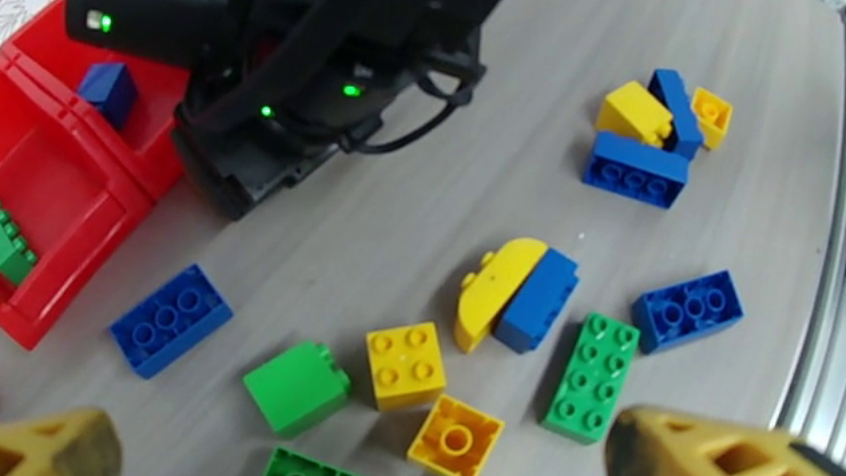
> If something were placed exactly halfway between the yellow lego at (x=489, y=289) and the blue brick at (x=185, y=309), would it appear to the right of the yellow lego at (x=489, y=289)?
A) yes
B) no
B
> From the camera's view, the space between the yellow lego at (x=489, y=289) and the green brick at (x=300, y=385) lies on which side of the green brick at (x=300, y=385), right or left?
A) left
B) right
B
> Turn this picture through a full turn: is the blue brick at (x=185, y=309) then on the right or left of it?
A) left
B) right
A
